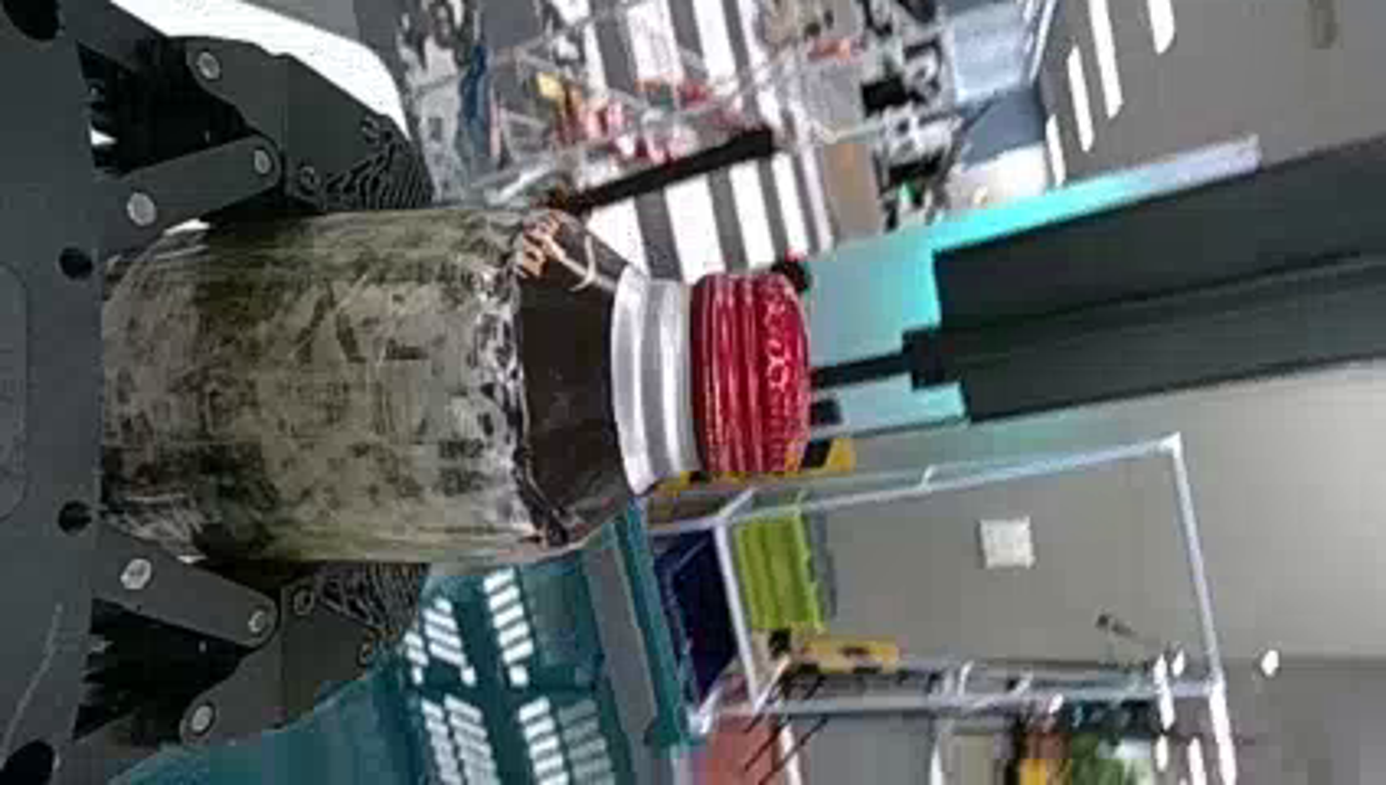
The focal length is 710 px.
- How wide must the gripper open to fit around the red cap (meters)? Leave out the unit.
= 0.02
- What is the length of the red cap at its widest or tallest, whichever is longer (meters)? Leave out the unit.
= 0.04
